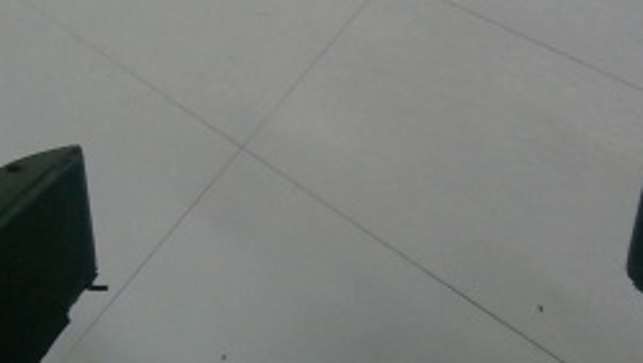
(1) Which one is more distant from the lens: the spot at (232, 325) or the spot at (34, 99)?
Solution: The spot at (34, 99).
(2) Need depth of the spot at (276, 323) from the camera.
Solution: ~17.4 cm.
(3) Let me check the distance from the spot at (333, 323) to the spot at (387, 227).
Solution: ~3.4 cm.
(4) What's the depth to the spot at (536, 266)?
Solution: ~17.0 cm.
